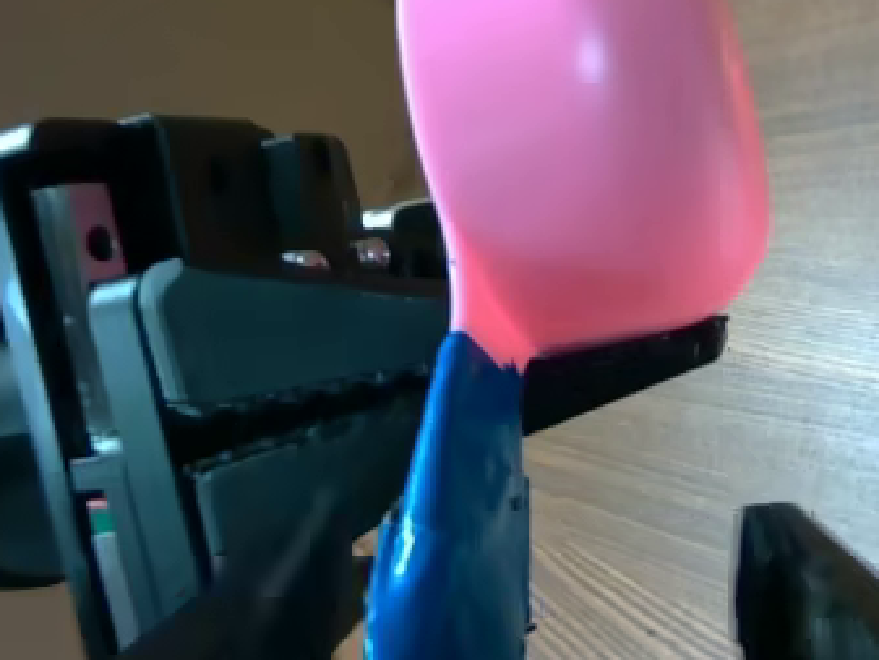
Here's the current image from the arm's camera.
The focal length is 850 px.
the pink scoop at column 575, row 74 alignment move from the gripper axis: right: 0.3 cm; up: 4.8 cm
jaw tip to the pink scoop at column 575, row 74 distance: 5.2 cm
